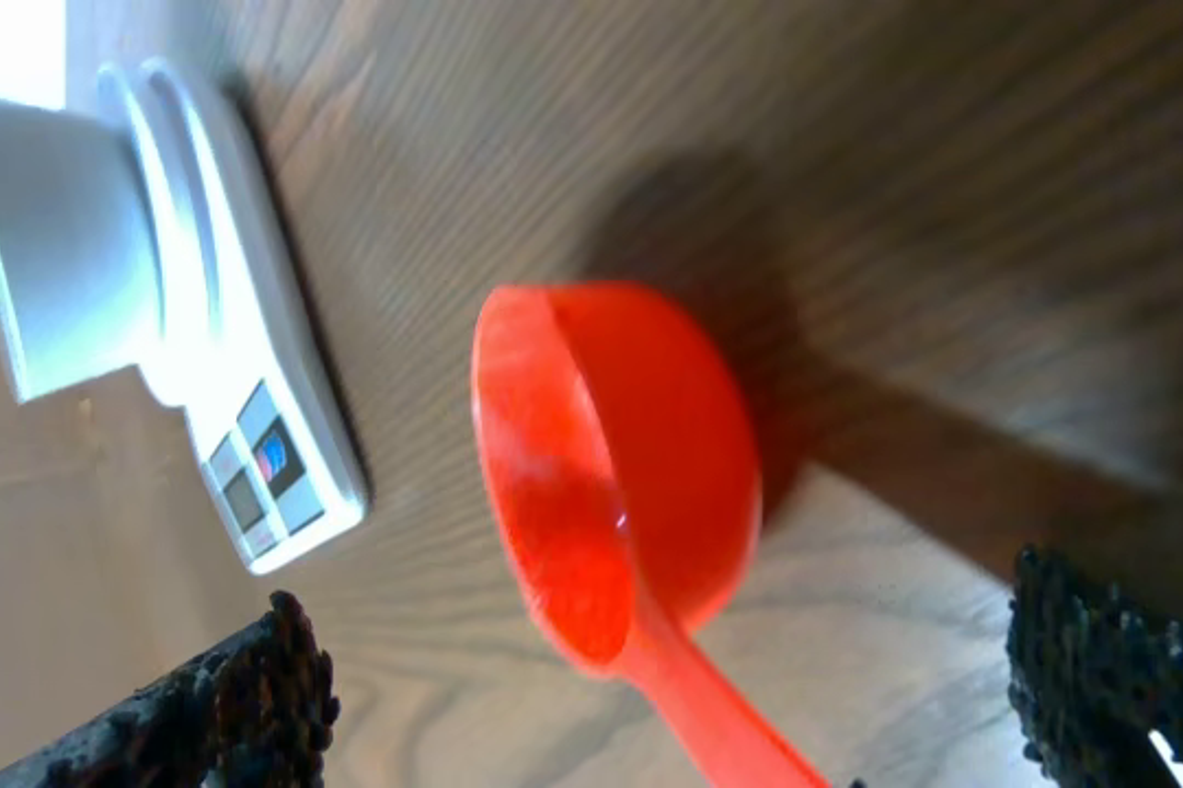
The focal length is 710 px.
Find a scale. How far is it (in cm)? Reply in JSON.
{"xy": [178, 298], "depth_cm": 27.0}
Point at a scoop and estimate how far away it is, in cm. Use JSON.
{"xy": [616, 438], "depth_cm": 10.1}
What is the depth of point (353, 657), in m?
0.312
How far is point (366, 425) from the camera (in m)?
0.251
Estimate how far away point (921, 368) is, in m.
0.103
